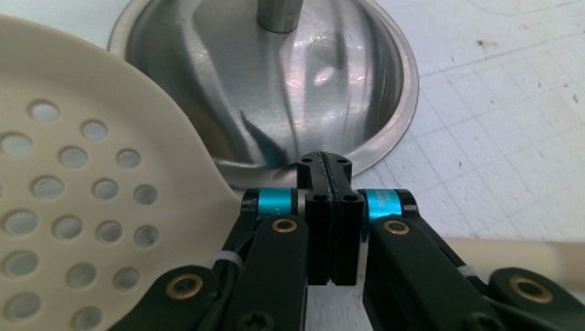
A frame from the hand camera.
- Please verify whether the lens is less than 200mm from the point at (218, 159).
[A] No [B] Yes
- B
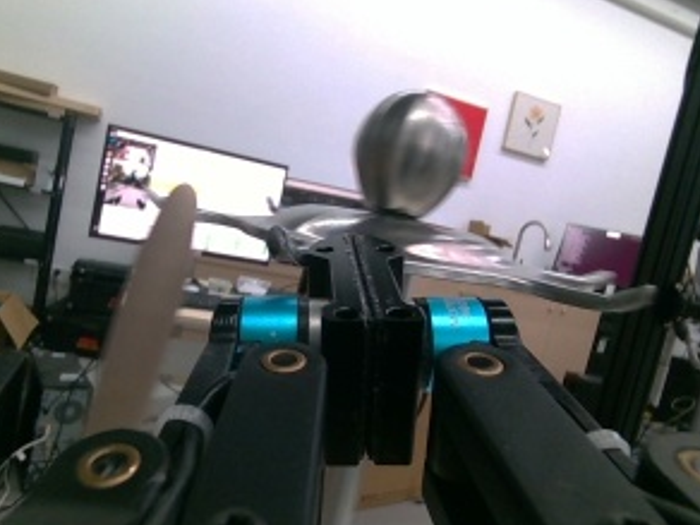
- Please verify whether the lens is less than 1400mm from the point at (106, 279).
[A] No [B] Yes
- A
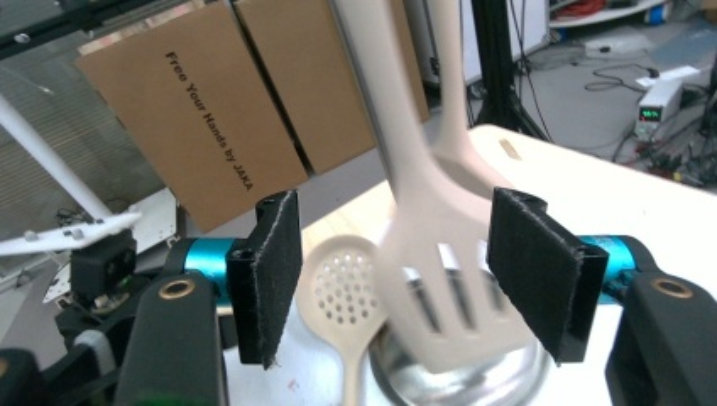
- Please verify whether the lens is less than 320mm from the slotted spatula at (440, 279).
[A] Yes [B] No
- A
